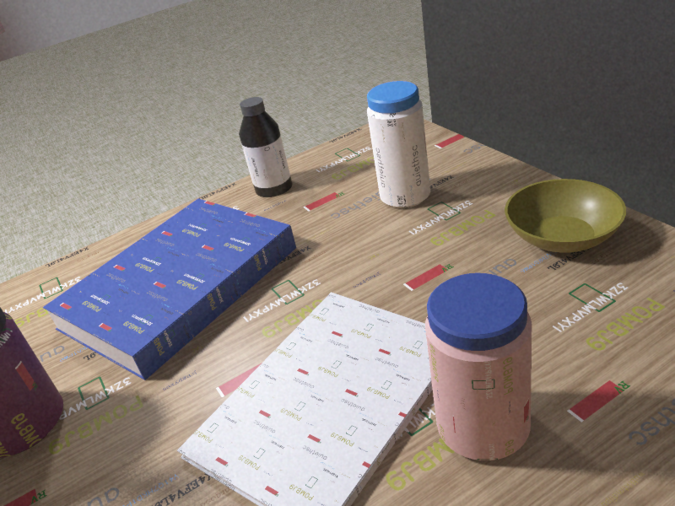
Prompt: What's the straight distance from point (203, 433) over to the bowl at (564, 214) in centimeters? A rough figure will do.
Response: 45 cm

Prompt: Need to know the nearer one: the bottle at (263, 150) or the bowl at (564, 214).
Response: The bowl

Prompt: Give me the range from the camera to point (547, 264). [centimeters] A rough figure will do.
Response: 65 cm

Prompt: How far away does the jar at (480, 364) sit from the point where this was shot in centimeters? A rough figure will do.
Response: 41 cm

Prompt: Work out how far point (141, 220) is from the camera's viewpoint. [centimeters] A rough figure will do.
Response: 226 cm

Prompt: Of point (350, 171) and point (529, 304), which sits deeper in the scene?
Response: Point (350, 171)

